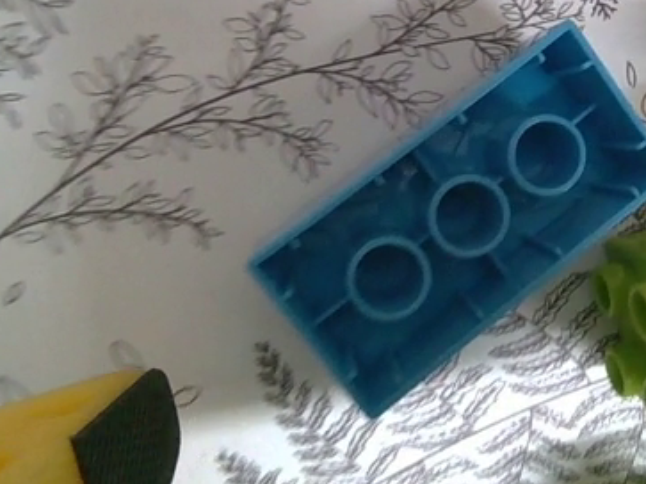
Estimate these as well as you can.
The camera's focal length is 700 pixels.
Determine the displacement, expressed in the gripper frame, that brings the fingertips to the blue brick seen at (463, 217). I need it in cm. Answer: I'd say 0.5 centimetres right, 0.9 centimetres up and 3.2 centimetres forward.
